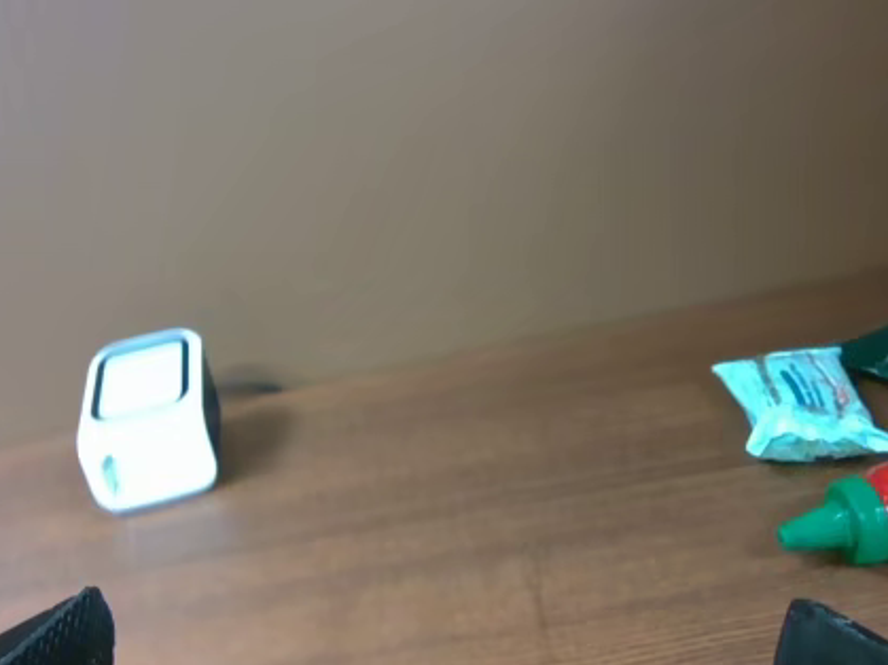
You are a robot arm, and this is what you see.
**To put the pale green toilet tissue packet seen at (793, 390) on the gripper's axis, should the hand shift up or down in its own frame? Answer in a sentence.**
In gripper coordinates, pointing straight at the pale green toilet tissue packet seen at (793, 390) requires the gripper to move down.

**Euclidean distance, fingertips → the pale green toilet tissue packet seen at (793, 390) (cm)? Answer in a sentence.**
The separation between the fingertips and the pale green toilet tissue packet seen at (793, 390) measures 38.8 centimetres.

